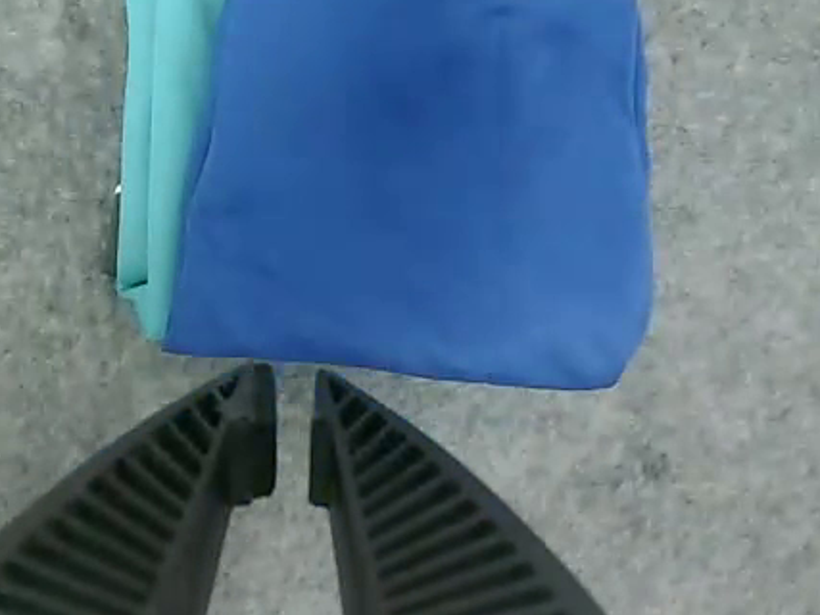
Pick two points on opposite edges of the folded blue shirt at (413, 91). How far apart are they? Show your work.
Physical span: about 13.8 cm
Endpoints: (214, 62), (643, 125)
Apparent span = sqrt((643 - 214)^2 + (125 - 62)^2) = 434 px
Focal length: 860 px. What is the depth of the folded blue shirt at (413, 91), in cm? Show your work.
Distance = focal length * physical span / apparent span = 860 * 13.8 / 434 = 27.3 cm
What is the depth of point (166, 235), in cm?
26.8
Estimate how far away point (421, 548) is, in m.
0.094
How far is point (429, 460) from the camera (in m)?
0.108
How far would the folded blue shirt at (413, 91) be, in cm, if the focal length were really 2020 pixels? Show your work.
Distance = focal length * physical span / apparent span = 2020 * 13.8 / 434 = 64.2 cm
